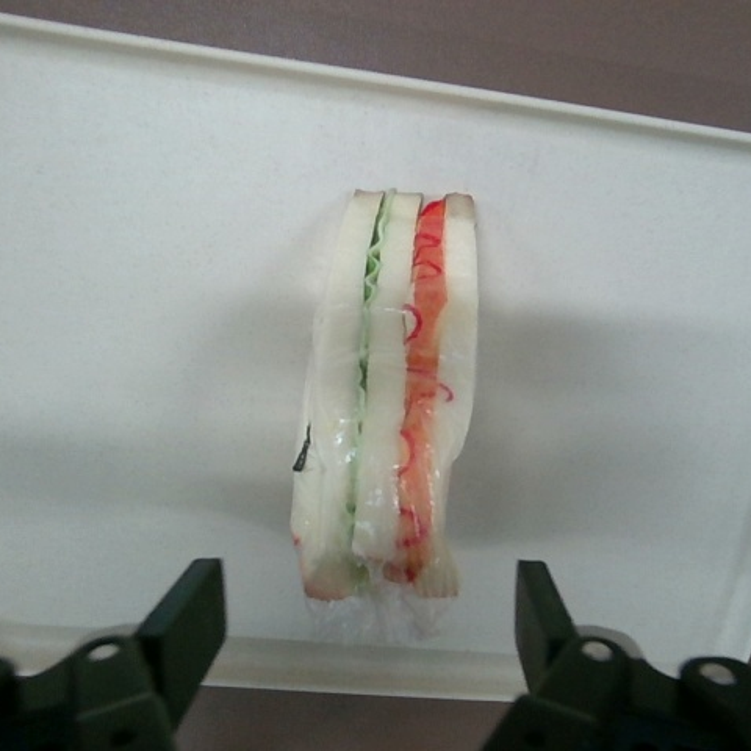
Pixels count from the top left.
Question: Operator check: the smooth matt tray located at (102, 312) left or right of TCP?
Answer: Left

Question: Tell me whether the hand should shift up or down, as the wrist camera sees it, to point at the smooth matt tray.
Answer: Up

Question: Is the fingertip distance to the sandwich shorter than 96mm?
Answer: Yep

